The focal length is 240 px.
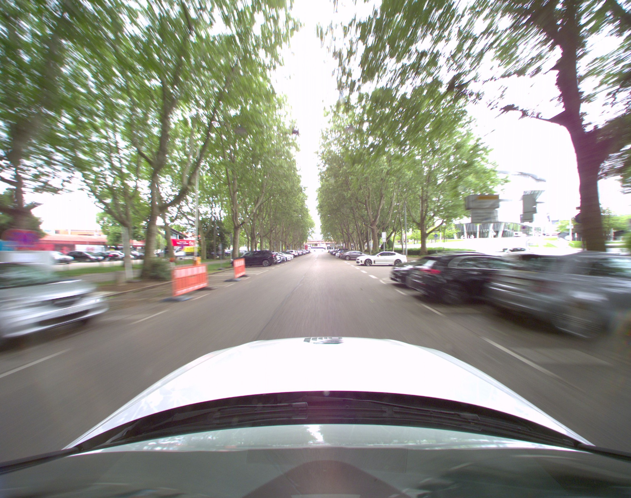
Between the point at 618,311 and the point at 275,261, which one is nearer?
the point at 618,311

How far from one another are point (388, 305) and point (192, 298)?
20.9ft

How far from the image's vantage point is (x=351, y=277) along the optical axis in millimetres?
12794

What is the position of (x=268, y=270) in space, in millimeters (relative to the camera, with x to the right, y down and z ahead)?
(-3978, 1786, 18404)

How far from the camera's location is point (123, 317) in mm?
5954

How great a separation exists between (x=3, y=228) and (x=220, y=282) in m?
34.7

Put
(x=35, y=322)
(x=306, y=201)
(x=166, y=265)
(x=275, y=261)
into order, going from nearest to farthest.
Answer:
(x=35, y=322) → (x=166, y=265) → (x=275, y=261) → (x=306, y=201)

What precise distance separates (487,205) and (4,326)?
1611cm

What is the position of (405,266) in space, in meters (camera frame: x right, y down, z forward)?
(3.40, 0.74, 9.36)

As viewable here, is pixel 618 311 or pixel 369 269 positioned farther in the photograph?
pixel 369 269

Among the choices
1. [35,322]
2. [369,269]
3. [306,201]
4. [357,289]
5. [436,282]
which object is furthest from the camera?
[306,201]

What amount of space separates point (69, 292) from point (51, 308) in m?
0.36

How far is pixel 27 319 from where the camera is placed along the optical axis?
162 inches

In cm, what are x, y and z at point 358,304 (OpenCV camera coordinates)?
(106, 155, 653)

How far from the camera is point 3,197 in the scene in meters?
27.8

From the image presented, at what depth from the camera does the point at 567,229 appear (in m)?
65.4

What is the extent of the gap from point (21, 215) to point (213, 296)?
15256 mm

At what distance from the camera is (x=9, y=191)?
29.0 metres

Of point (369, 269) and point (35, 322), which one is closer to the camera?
point (35, 322)

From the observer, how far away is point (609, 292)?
414 cm

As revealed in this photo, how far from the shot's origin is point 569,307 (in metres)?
4.17

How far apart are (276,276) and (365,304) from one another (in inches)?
326

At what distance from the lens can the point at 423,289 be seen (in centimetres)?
673
